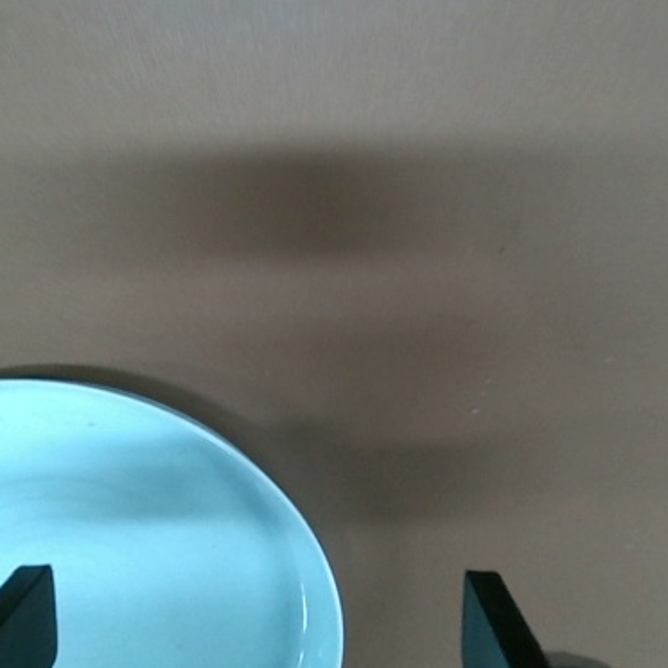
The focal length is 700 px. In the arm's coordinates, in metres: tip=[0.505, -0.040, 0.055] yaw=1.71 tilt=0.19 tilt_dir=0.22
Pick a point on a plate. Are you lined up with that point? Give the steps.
Plate: at (155, 593)
Going straight down, the gripper lands at: (271, 482)
Gap right in the picture: about -0.040 m
Gap up in the picture: about -0.046 m
Picture right, in the arm's axes = (cos(yaw), sin(yaw)) = (cos(1.71), sin(1.71)) = (-0.139, 0.990)
Picture up, in the arm's axes = (-sin(yaw), cos(yaw)) = (-0.990, -0.139)
Move = gap right * picture right + gap up * picture up = -0.040 * (-0.139, 0.990) + (-0.046) * (-0.990, -0.139) = (0.051, -0.033) m
Goal = tip + move = (0.505, -0.040) + (0.051, -0.033) = (0.556, -0.073) m
Distance to move = sqrt(0.051^2 + (-0.033)^2) = 0.061 m
Lined up (within 0.02 m)? 0.061 >= 0.02, so no
